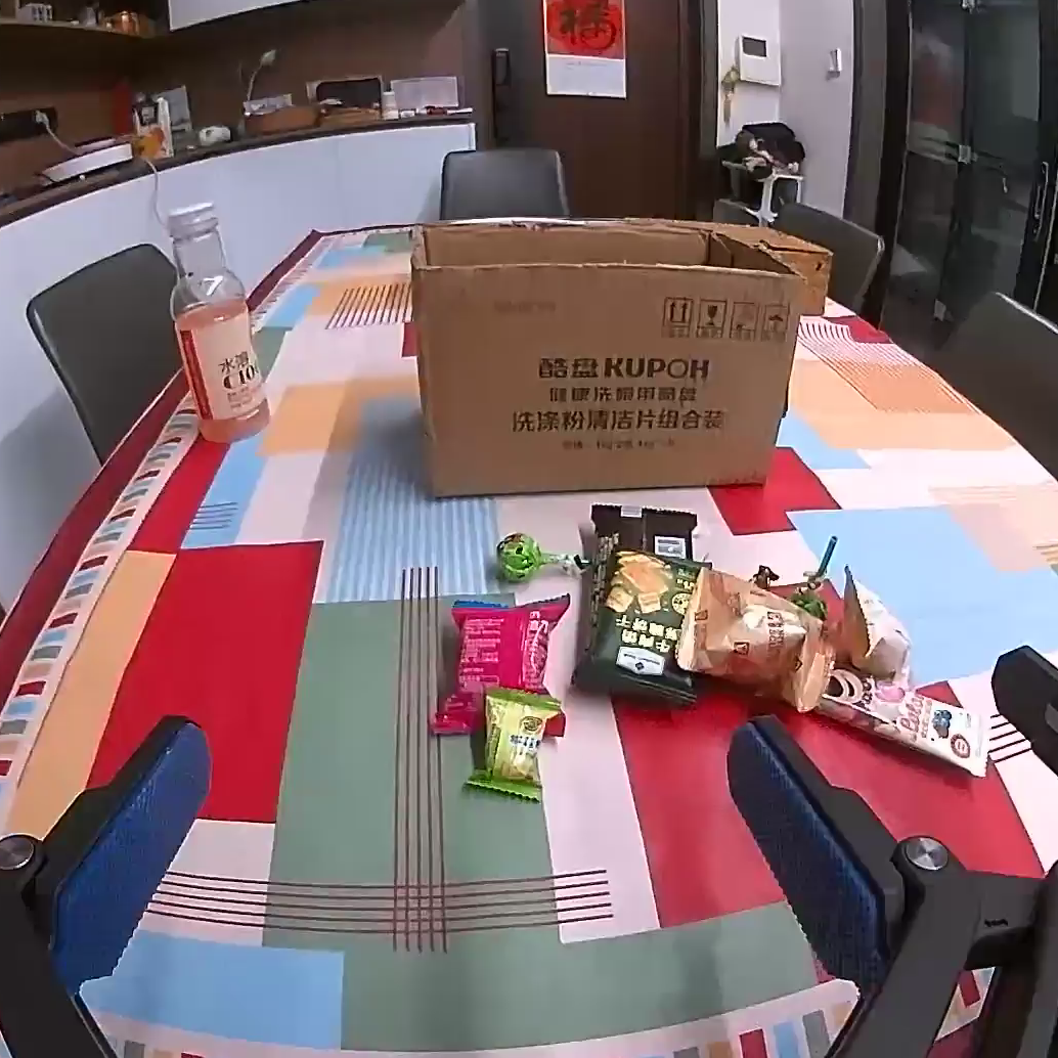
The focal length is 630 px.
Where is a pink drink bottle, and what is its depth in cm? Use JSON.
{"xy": [218, 339], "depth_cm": 43.9}
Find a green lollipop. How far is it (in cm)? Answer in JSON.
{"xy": [515, 556], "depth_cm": 32.9}
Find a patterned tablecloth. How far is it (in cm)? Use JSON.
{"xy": [375, 768], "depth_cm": 25.6}
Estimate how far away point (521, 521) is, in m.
0.385
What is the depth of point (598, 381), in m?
0.351
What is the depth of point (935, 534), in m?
0.355
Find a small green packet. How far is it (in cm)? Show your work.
Location: (515, 743)
Edge pixels: (507, 791), (526, 691)
Span in pixels = √((526 − 507)² + (791 − 691)²) = 102 px
Real span ≈ 4.3 cm
Distance = focal length × real span ÷ span in pixels = 630 × 4.3 ÷ 102 = 26.6 cm
